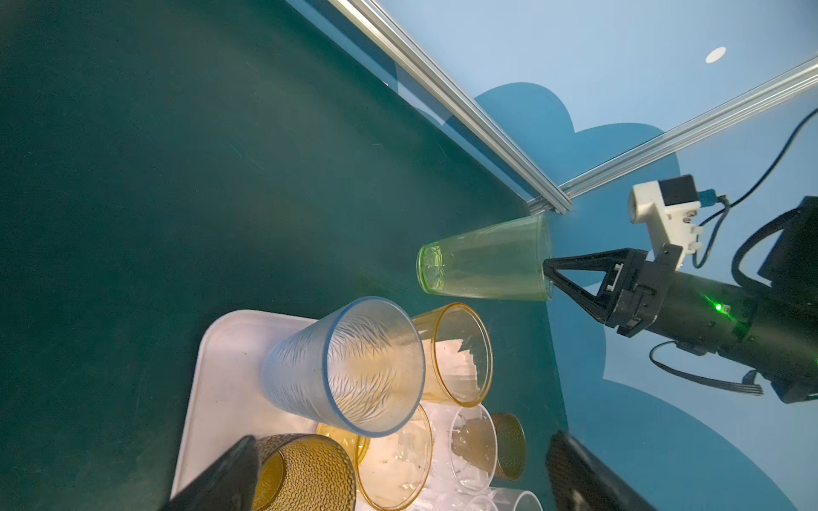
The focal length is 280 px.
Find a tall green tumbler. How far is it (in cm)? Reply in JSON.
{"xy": [484, 263], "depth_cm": 31.1}
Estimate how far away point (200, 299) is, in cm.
24.4
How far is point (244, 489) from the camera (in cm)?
8.1
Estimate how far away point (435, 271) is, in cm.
35.0
